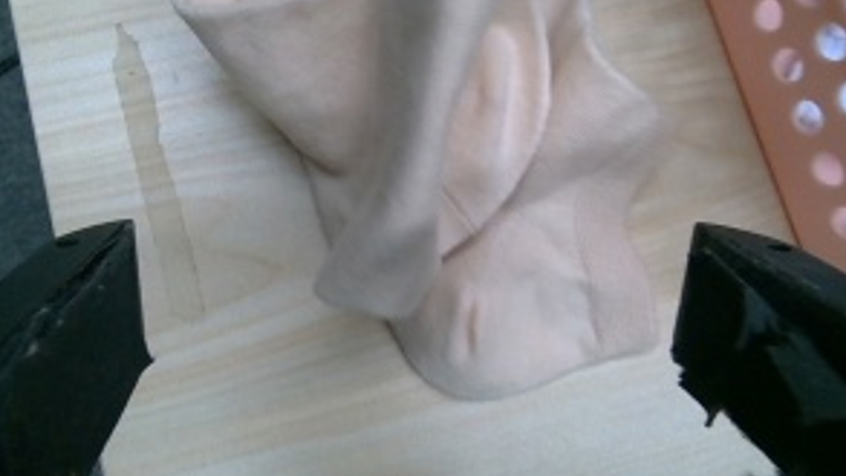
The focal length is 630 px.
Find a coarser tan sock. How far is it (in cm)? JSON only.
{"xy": [498, 214], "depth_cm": 18.4}
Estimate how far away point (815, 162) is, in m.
0.17
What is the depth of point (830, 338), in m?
0.07
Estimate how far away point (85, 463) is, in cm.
7.7
